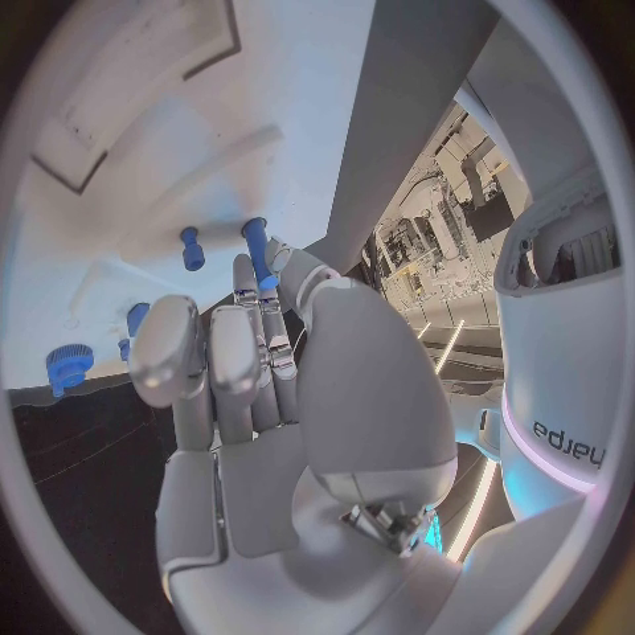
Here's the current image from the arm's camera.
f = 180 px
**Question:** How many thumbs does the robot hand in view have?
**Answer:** The hand has one thumb.

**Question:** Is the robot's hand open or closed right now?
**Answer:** Partly open

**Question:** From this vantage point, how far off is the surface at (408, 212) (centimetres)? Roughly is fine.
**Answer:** 212 cm

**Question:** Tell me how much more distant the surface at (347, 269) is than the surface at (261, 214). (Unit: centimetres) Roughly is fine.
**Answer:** 46 cm

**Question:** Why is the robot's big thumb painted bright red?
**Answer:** The thumb isn't red; it's grey.

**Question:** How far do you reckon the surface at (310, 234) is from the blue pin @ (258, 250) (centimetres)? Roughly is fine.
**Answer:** 11 cm

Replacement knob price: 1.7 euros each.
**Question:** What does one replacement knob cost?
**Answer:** One replacement knob costs 1.7 euros.

